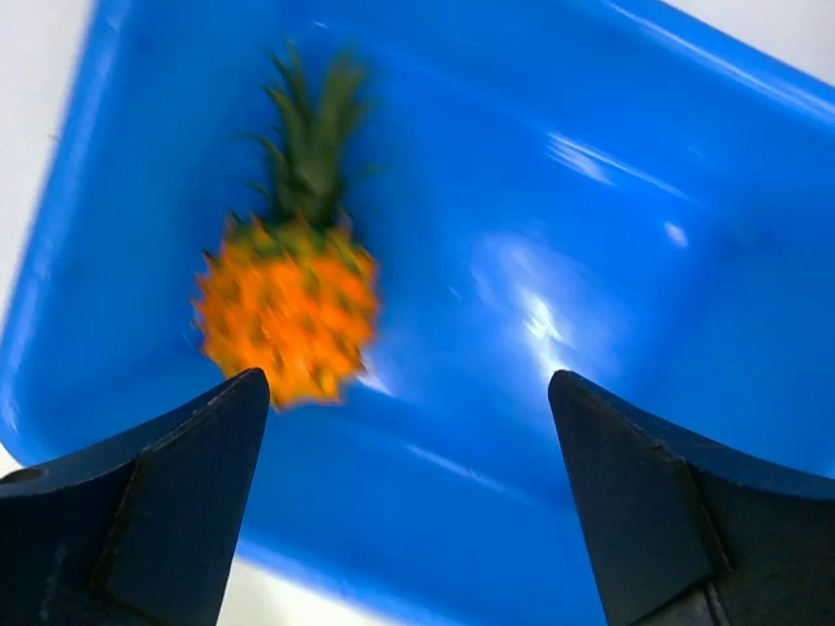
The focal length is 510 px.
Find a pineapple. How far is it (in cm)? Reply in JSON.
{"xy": [288, 305], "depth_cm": 25.0}
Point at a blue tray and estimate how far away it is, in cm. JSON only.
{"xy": [598, 202], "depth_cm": 33.3}
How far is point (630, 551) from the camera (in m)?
0.10
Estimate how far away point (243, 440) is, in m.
0.13
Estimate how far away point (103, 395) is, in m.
0.28
